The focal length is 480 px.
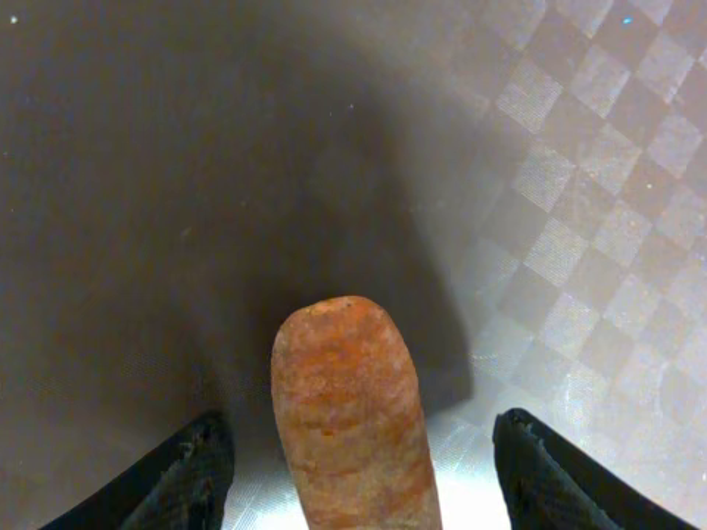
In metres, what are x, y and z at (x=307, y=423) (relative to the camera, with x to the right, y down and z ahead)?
(-0.007, 0.025, 0.076)

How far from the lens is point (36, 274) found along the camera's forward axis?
0.089 meters

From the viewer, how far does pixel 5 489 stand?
0.092 meters

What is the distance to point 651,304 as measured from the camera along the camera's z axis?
115 mm

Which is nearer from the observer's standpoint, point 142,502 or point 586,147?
point 142,502

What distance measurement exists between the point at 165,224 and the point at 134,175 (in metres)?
0.011

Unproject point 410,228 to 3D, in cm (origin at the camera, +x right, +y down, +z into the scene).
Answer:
(1.2, -0.8, 10.1)

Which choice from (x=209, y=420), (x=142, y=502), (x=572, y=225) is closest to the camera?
(x=142, y=502)

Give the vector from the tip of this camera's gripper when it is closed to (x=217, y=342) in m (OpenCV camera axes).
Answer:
(-0.028, -0.018, 0.001)

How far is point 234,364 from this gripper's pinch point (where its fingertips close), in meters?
0.028

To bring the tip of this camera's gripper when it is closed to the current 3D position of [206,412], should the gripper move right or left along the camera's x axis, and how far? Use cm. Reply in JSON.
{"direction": "left", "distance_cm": 2.9}

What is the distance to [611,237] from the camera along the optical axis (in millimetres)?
111

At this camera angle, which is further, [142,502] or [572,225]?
[572,225]

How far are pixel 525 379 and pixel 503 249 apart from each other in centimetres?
3.1

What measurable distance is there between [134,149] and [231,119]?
0.019 meters

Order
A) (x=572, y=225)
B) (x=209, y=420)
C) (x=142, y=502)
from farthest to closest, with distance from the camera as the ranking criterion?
(x=572, y=225) > (x=209, y=420) > (x=142, y=502)

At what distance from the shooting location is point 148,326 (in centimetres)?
9.4

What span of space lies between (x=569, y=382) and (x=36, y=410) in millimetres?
114

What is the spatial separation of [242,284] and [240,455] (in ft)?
0.118

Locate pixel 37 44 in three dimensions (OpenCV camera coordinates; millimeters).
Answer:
(-56, -39, 85)

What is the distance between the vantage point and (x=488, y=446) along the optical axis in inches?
4.34

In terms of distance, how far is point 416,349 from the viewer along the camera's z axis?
4.09 inches

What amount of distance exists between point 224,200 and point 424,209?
41 mm

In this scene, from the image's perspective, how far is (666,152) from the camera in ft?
0.364

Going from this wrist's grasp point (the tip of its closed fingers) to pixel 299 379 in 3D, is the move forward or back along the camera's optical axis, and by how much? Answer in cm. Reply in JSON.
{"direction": "back", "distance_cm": 1.9}

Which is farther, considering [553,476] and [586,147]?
[586,147]

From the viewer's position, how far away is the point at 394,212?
0.329 ft
